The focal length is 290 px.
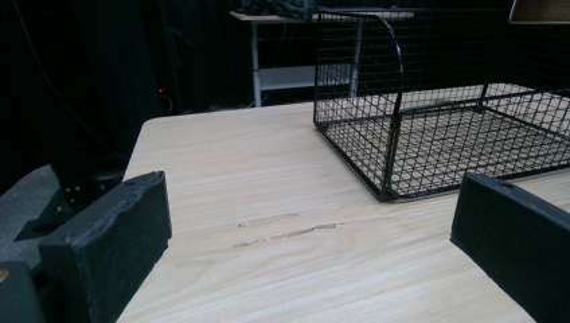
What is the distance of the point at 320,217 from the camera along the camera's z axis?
274mm

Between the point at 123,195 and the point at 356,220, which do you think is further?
the point at 356,220

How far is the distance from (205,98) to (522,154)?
6.870 feet

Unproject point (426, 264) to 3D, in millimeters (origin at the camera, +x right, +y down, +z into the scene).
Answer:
(110, 80, 223)

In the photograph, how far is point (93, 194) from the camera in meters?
1.31

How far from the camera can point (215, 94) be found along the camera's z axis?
2.22m

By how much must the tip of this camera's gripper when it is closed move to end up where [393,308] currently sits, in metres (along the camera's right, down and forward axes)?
(0.062, 0.091, 0.079)

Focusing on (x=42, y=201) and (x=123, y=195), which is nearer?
(x=123, y=195)

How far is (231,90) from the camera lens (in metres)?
2.25

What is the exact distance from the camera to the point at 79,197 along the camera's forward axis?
1.28 metres

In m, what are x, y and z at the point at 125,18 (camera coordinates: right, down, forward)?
(-0.650, -0.588, 1.188)

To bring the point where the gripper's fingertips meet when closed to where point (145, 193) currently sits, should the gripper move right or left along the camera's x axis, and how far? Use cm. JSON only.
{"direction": "left", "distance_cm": 4.6}

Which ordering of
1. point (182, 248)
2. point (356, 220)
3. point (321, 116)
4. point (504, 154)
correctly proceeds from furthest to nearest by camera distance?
point (321, 116), point (504, 154), point (356, 220), point (182, 248)

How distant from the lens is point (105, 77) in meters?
1.24

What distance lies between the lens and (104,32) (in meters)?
1.17

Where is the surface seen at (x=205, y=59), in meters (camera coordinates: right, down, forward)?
(-0.567, -0.728, 2.093)

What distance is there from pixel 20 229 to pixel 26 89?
1.921ft

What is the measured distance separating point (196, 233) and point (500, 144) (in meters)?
0.41

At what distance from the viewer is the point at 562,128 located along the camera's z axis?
0.44m

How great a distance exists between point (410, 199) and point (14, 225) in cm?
159.6

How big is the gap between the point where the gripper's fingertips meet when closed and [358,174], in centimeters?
23.3

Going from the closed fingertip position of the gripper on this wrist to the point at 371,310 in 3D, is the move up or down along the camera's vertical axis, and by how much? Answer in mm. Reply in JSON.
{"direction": "down", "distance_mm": 92}

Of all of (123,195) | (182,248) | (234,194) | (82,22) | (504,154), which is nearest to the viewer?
(123,195)

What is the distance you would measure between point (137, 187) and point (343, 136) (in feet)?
1.22

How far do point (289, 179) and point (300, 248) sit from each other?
0.10 meters

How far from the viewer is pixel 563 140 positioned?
39.9cm

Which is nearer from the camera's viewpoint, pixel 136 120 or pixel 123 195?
pixel 123 195
